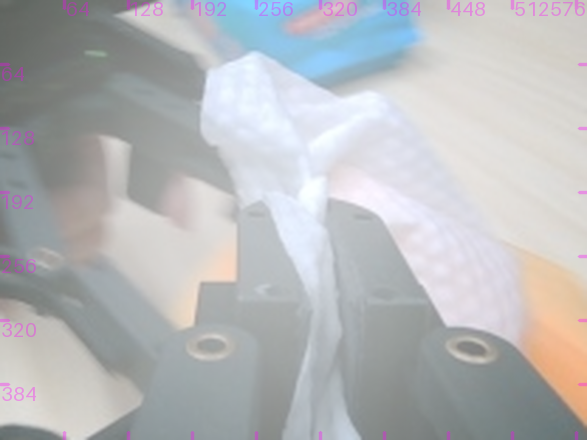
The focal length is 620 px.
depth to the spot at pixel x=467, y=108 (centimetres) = 37.8
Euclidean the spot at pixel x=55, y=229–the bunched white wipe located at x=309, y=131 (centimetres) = 6.4
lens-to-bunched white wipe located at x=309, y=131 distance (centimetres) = 13.8
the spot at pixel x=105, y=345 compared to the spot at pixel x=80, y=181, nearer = spot at pixel x=105, y=345
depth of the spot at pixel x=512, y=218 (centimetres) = 30.6
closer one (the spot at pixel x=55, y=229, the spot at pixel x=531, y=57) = spot at pixel x=55, y=229
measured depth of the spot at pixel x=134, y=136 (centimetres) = 18.8
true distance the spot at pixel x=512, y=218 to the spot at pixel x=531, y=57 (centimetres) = 16.3
